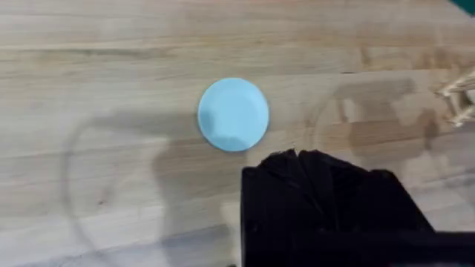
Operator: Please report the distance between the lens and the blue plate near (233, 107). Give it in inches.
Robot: 17 in
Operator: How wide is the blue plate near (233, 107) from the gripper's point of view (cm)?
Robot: 12 cm
